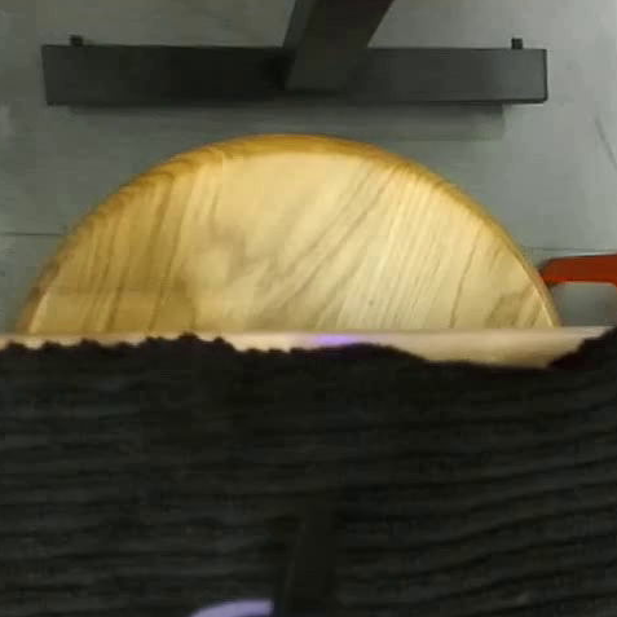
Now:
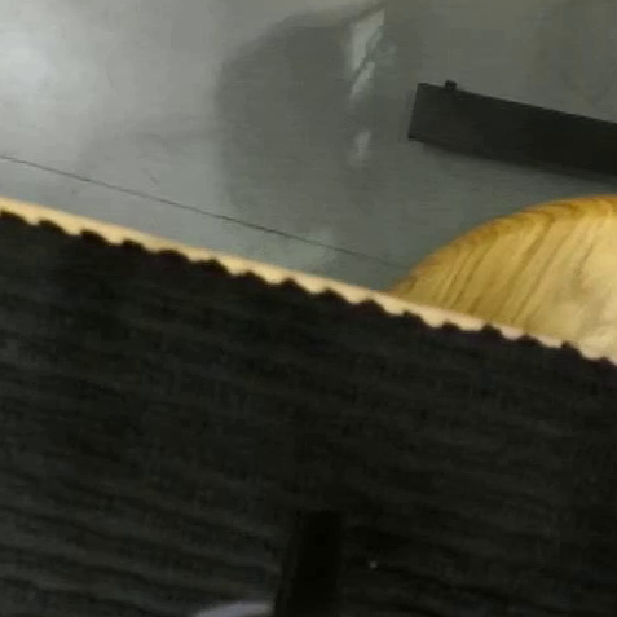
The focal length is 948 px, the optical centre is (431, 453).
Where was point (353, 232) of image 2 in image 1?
[23, 212]
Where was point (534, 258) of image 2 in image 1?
[166, 217]
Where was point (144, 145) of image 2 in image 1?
out of view
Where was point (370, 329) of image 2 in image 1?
out of view
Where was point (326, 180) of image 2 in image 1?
out of view
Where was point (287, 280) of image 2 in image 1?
out of view
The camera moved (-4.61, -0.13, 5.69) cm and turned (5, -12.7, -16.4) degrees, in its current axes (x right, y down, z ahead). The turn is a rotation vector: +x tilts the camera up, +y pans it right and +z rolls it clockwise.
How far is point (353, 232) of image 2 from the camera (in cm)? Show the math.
Match in image 1: (23, 212)
Lens distortion: small
Corrected for the turn = (23, 212) rotated by (-5, 12.7, 16.4) degrees = (322, 241)
Parallax in x = 322 − 353 = -31 px
Pixels from centre = 322 − 431 = -109 px
Depth = (focal length × move right − pixels from centre × move ahead) ÷ parallax = (948 × (-4.61) − (-109) × 5.69) ÷ (-31) = (-4370.28 − (-620.21)) ÷ (-31) = -3750.07 ÷ (-31) = 121.0 cm
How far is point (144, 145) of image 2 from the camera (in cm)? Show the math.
Match in image 1: out of view, so can't triangulate
Estimated depth ≈ 120.3 cm
